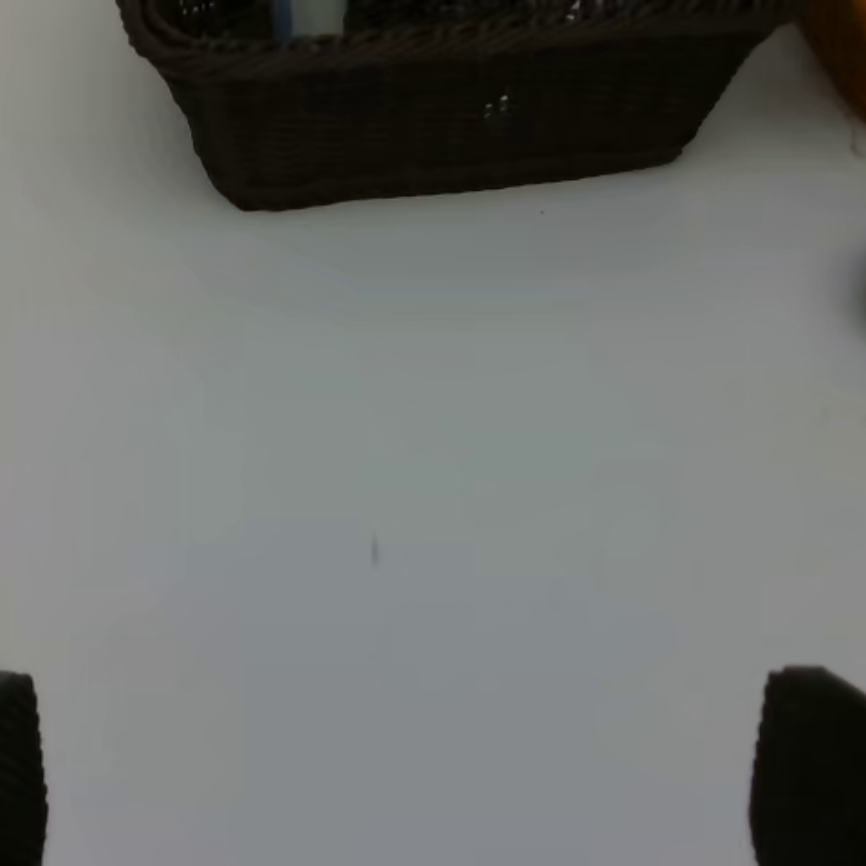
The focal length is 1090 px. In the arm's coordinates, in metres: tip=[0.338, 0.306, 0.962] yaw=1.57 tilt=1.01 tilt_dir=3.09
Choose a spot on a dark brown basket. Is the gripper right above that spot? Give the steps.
Dark brown basket: at (441, 94)
Going straight down, the gripper lands: below the image
Gap right in the image: about 0.046 m
Gap up in the image: about 0.353 m
Image right, in the arm's axes = (cos(yaw), sin(yaw)) = (cos(1.57), sin(1.57)) = (0.001, 1.000)
Image up, in the arm's axes = (-sin(yaw), cos(yaw)) = (-1.000, 0.001)
Move = gap right * image right + gap up * image up = 0.046 * (0.001, 1.000) + 0.353 * (-1.000, 0.001) = (-0.353, 0.046) m
Target = tip + move = (0.338, 0.306) + (-0.353, 0.046) = (-0.015, 0.352) m
Length of the move = sqrt((-0.353)^2 + 0.046^2) = 0.356 m
Lined up (within 0.02 m)? 0.356 >= 0.02, so no
